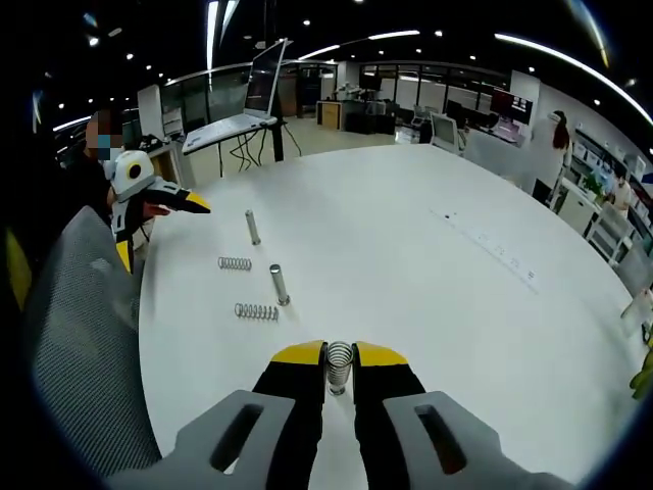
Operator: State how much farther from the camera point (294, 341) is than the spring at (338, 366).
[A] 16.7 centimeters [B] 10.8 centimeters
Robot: B
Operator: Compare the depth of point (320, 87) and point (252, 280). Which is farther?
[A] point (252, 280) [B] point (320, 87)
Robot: B
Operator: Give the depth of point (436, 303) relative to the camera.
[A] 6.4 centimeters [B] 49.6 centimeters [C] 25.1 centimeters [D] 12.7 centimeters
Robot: C
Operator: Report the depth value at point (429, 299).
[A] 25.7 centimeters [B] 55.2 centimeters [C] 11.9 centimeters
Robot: A
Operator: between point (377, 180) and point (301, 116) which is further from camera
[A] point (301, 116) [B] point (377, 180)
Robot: A
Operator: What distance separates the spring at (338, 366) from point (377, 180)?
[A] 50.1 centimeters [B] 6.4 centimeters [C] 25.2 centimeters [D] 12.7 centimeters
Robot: A
